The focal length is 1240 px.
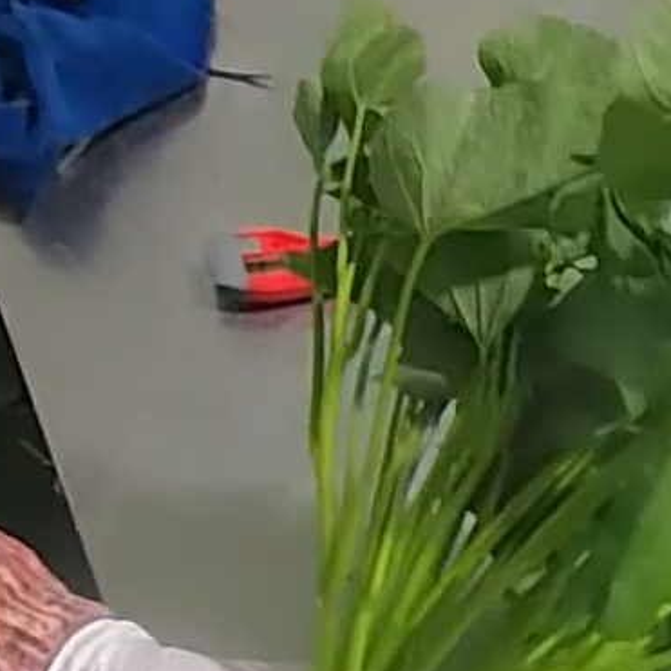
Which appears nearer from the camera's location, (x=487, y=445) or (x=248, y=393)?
(x=487, y=445)

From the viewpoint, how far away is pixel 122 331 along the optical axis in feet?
2.206

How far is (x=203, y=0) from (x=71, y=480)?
322 mm

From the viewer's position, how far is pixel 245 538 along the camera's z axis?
577 mm

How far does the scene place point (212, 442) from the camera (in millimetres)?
616

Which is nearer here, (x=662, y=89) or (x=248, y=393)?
(x=662, y=89)

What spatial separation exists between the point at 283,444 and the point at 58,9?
0.301m

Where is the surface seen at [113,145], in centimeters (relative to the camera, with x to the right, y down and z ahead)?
(-13.0, -11.0, 73.5)

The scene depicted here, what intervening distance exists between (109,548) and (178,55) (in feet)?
1.009

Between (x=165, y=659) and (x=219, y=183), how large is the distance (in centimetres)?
37.4

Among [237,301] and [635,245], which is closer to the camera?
[635,245]

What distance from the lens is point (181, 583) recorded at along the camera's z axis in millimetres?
584

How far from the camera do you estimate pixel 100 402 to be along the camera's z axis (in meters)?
0.636

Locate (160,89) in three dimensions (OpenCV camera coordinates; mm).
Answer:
(-103, -143, 738)

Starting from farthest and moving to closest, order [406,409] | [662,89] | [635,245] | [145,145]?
[145,145] → [406,409] → [635,245] → [662,89]

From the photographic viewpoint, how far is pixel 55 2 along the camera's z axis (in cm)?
74.1

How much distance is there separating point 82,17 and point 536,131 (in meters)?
0.465

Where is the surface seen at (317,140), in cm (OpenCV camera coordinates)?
(-0.6, -6.4, 41.1)

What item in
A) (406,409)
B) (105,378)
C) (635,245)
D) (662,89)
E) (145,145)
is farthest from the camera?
(145,145)

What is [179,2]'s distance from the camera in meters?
0.752

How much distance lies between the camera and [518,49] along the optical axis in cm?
34.0

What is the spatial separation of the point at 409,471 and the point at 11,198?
1.392 feet

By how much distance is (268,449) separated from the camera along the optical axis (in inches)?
23.88
